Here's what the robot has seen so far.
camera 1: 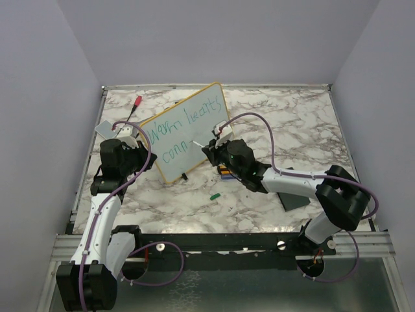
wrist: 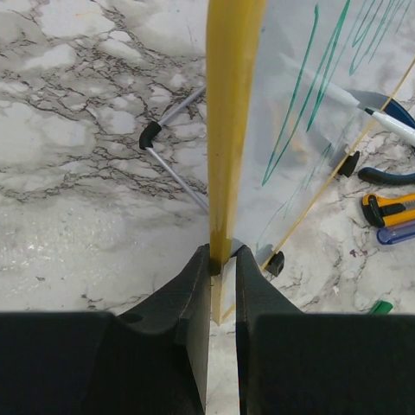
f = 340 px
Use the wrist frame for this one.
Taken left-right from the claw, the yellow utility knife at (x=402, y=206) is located 19 cm to the right.
